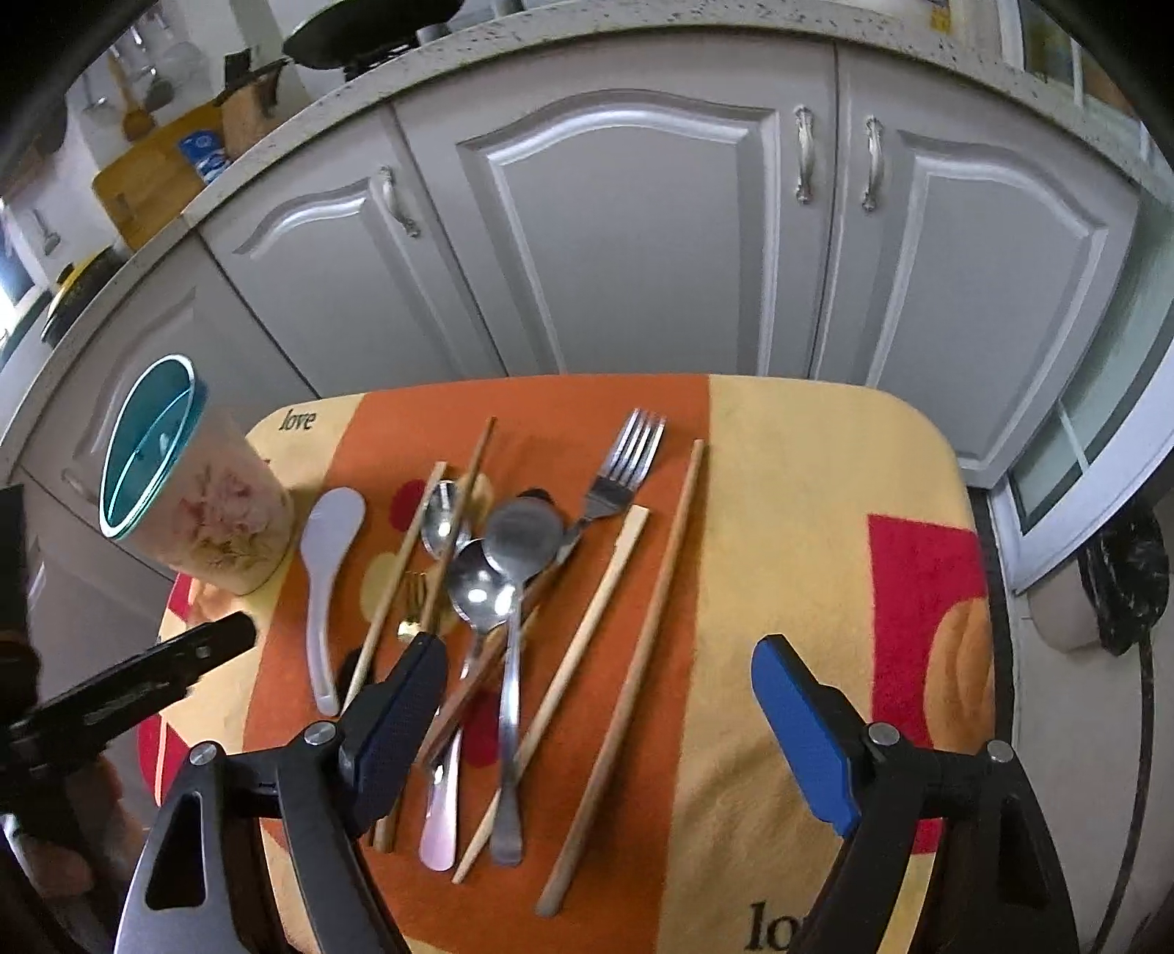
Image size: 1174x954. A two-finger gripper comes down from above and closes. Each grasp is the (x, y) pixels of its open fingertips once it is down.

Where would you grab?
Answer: [[305, 608], [353, 612]]

